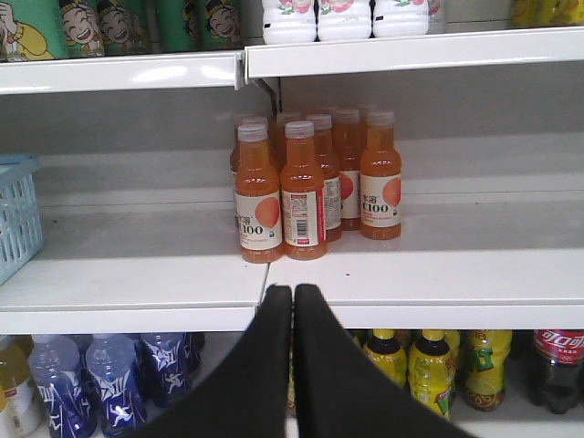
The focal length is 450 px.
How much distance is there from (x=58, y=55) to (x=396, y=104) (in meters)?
0.53

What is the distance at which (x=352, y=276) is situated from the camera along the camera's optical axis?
0.60 m

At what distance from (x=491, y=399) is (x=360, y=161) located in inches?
17.29

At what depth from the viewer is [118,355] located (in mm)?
683

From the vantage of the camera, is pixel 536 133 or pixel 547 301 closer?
pixel 547 301

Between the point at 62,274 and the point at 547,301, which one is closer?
the point at 547,301

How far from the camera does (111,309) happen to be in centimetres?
56.6

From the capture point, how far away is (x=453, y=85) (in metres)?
0.78

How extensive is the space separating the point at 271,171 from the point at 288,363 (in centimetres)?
54.4

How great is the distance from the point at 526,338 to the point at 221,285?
1.806ft

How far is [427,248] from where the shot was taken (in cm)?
67.2

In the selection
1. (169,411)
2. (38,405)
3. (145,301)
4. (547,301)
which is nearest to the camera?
(169,411)

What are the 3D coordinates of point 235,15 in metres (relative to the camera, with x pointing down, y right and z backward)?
(-0.296, -0.085, -0.706)

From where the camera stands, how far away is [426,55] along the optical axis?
0.43m

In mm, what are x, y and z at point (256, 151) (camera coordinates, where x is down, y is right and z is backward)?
(-74, -46, -613)

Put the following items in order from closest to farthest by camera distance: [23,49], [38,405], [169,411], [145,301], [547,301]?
[169,411] < [23,49] < [547,301] < [145,301] < [38,405]

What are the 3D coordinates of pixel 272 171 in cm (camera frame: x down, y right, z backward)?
(-4.8, -2.5, -62.9)

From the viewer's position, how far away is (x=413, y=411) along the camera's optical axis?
0.07 metres

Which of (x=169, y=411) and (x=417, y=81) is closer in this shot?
(x=169, y=411)

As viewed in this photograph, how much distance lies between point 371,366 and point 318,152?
0.58 meters

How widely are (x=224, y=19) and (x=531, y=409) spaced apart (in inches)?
31.41

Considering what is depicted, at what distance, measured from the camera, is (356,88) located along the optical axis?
2.631 feet

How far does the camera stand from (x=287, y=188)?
0.63 metres
